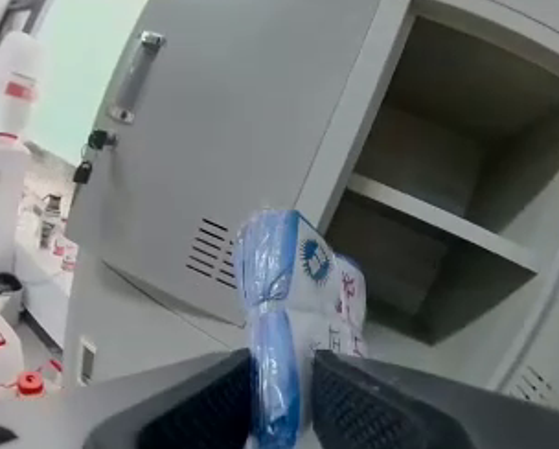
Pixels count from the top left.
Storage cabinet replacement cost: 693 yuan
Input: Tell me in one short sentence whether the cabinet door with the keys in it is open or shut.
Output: The door with the keys in it is open.
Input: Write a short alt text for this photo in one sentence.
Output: A gripper holds a blue-and-white plastic packet in front of a grey metal cabinet with shelves.
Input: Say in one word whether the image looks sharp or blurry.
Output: Blurry
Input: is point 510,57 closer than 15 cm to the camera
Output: No
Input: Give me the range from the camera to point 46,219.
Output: 116.8 cm
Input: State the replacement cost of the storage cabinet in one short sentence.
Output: The storage cabinet costs 693 yuan to replace.
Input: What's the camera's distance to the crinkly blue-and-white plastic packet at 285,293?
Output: 11.9 cm
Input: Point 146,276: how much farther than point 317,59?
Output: 4.8 cm
